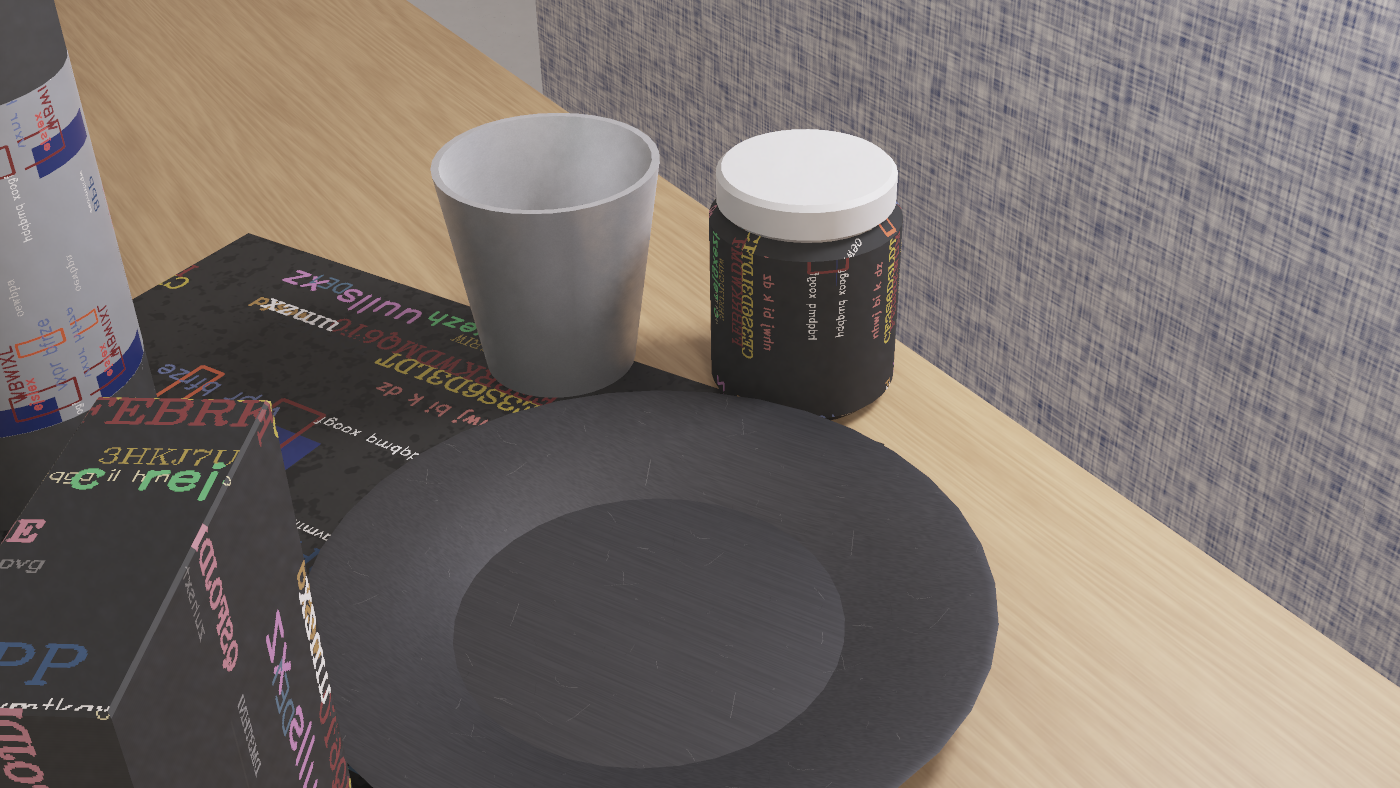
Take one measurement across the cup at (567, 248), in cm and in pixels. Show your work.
True size ≈ 7.5 cm
Opposite edges: (463, 280), (651, 224)
Apparent size = √((651 - 463)² + (280 - 224)²) = 196 px
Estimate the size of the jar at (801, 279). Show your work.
True size ≈ 10.6 cm
Opposite edges: (794, 407), (811, 129)
Apparent size = √((811 - 794)² + (407 - 129)²) = 279 px
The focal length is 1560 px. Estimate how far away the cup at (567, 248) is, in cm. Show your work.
Depth = focal length · true size / apparent size = 1560 · 7.5 / 196 = 59.7 cm
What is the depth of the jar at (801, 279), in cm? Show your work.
Depth = focal length · true size / apparent size = 1560 · 10.6 / 279 = 59.3 cm
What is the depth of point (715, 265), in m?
0.583
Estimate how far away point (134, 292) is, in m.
0.695
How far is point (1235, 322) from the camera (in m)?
0.864
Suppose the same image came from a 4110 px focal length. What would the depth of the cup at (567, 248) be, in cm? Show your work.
Depth = focal length · true size / apparent size = 4110 · 7.5 / 196 = 157.3 cm
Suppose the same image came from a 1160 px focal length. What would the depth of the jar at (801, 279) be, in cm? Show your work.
Depth = focal length · true size / apparent size = 1160 · 10.6 / 279 = 44.1 cm
